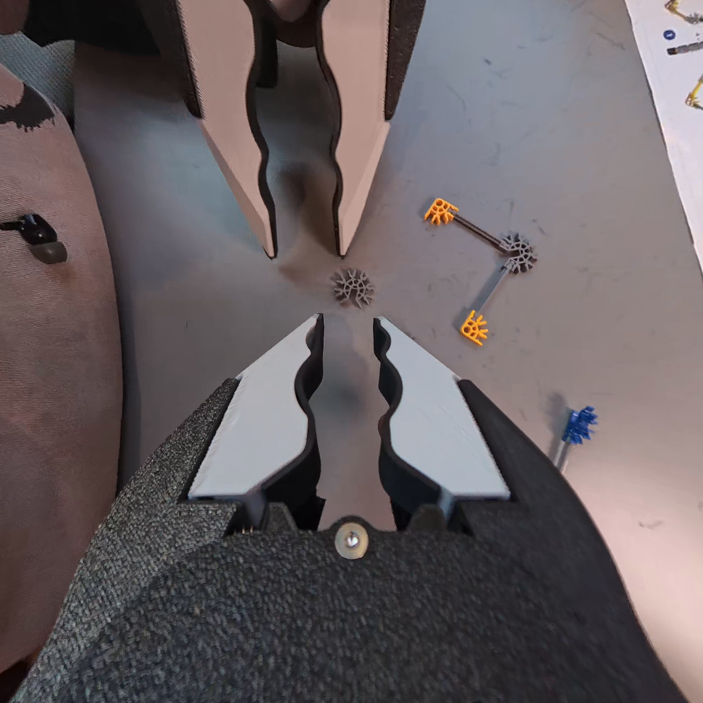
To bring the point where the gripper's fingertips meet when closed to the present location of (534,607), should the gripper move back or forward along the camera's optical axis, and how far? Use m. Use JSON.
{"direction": "back", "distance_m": 0.108}

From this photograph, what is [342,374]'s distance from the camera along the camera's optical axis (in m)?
0.169

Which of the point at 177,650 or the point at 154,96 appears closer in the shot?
the point at 177,650

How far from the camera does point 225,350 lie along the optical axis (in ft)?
0.568

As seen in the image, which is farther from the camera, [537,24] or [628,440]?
[537,24]

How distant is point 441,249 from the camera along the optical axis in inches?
6.81

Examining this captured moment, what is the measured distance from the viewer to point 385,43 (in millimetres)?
109

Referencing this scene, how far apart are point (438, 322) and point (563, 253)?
3.23 inches

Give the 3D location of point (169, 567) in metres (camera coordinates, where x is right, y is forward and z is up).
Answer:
(-0.031, 0.051, -0.037)

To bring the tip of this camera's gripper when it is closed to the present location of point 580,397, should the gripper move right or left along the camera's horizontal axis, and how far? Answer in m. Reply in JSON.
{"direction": "right", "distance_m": 0.126}

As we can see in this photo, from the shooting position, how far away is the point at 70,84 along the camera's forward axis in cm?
19.4

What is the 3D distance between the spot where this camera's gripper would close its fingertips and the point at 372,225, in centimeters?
6.6

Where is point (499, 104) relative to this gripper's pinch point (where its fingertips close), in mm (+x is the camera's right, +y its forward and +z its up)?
(89, 26, 135)

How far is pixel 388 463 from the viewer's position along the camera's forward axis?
0.239 feet

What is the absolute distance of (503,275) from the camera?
0.167 m

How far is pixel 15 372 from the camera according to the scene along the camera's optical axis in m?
0.119

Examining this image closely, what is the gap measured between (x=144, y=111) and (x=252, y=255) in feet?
0.395

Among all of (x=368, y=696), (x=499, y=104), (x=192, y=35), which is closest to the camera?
(x=368, y=696)

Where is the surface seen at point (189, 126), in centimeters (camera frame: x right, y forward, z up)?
(-10.3, 18.6, 14.2)

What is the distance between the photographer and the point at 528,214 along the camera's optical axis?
17.2 cm

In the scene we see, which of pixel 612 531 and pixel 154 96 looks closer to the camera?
pixel 612 531

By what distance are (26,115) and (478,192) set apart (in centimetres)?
23.5

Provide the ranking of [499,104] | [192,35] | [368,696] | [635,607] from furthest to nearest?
[499,104] > [635,607] > [192,35] > [368,696]

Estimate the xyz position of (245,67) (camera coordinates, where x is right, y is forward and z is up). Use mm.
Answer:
(-39, 109, 105)

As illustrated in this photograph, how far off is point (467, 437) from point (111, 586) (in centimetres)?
7.7

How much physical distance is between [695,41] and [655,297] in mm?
159

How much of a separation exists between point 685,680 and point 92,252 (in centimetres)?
37.7
